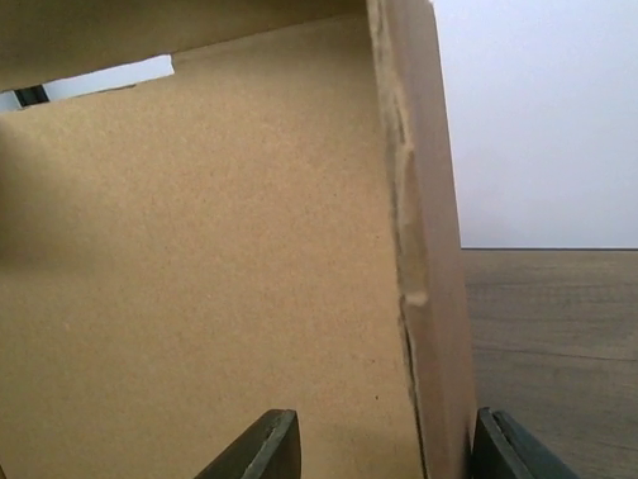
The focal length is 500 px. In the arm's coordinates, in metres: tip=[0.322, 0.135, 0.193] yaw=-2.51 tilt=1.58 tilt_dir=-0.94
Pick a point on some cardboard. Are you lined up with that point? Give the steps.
Cardboard: pixel (218, 242)
Going straight down, the gripper lands: below the picture
Error right in the picture ≈ -0.041 m
Error up in the picture ≈ 0.052 m
Picture right, in the arm's axes = (cos(yaw), sin(yaw)) = (cos(-2.51), sin(-2.51)) = (-0.807, -0.590)
Picture up, in the arm's axes = (-sin(yaw), cos(yaw)) = (0.590, -0.807)
Move = error right × picture right + error up × picture up = -0.041 × (-0.807, -0.590) + 0.052 × (0.590, -0.807) = (0.064, -0.018) m
Target = tip + move = (0.322, 0.135) + (0.064, -0.018) = (0.386, 0.117) m
Distance to move = √(0.064² + (-0.018)²) = 0.066 m
Lined up (within 0.02 m)? 0.066 ≥ 0.02, so no
